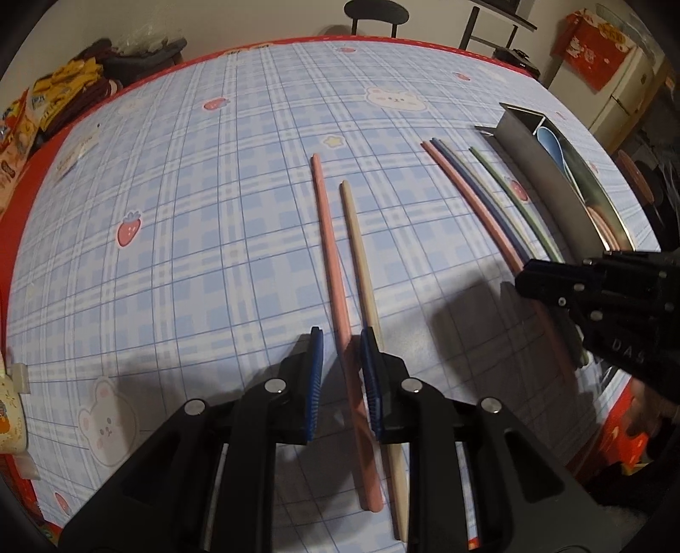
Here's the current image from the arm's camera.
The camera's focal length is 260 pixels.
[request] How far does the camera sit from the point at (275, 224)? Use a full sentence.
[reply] The point at (275, 224) is at a depth of 0.154 m.
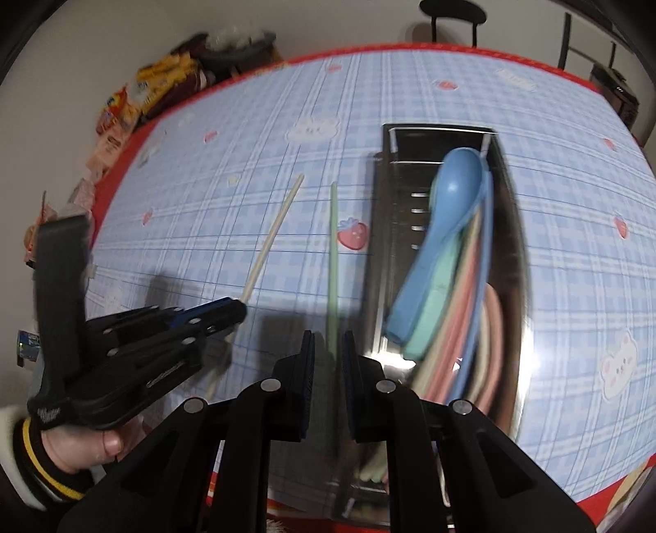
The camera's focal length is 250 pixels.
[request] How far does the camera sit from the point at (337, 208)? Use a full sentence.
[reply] The point at (337, 208) is at a depth of 0.207 m.
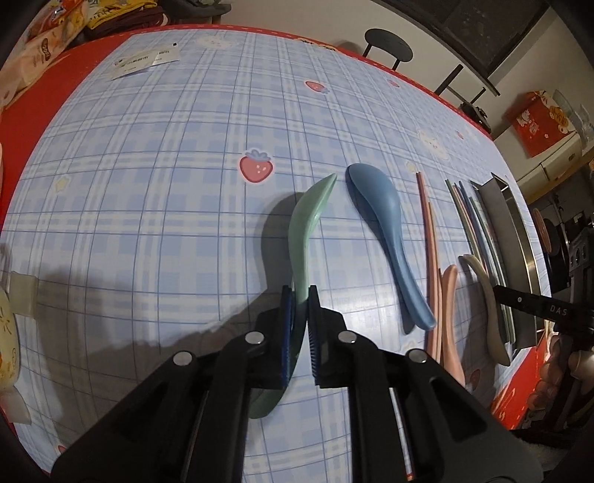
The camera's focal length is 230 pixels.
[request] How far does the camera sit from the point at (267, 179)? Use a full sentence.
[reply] The point at (267, 179) is at a depth of 0.156 m.
